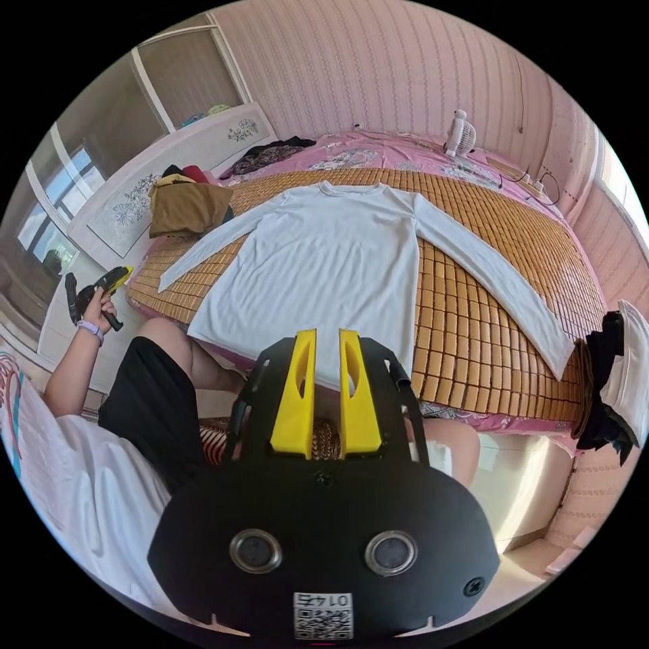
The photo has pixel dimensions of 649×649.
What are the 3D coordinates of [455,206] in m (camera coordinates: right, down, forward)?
(0.381, -0.355, 0.388)

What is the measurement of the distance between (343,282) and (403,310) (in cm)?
11.8

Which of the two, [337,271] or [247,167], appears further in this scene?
[247,167]

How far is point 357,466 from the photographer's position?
47 millimetres

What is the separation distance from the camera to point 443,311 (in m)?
0.276

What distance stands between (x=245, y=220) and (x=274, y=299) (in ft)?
1.185

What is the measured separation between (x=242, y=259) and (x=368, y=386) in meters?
0.454

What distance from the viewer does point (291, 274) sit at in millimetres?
369

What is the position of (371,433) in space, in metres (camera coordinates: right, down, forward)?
(0.018, 0.036, 0.060)

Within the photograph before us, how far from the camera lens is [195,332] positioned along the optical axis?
36.0 centimetres

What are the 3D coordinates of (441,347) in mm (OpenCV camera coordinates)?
(181, 25, 254)

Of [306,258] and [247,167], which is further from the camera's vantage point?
[247,167]

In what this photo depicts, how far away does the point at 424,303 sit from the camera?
28.9cm

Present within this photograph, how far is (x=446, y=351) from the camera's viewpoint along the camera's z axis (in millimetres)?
250

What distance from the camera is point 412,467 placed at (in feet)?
0.148

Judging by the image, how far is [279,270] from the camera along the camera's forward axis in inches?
14.96

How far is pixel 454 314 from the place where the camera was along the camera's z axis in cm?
27.0

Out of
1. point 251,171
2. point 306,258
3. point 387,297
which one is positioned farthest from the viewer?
point 251,171

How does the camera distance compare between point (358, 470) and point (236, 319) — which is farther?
point (236, 319)

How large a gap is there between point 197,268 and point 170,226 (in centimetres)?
22.9

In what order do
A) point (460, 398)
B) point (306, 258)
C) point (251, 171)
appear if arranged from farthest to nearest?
1. point (251, 171)
2. point (306, 258)
3. point (460, 398)

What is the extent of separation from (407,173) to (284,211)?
0.480 m

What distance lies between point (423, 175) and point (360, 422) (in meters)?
0.814
